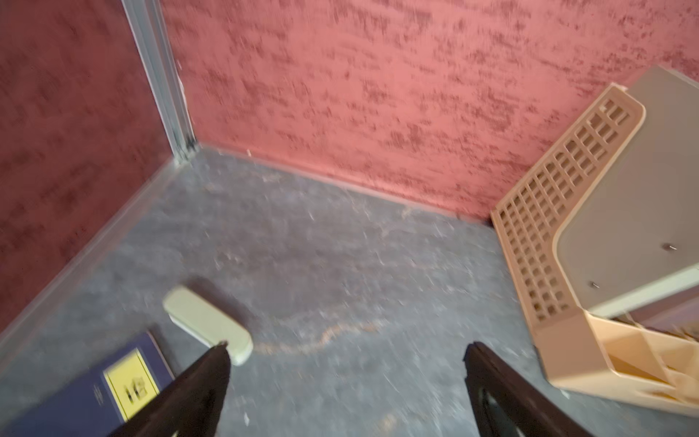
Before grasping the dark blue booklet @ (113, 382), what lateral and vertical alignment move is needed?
left by 0.228 metres / down by 0.155 metres
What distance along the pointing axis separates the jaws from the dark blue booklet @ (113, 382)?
0.083 metres
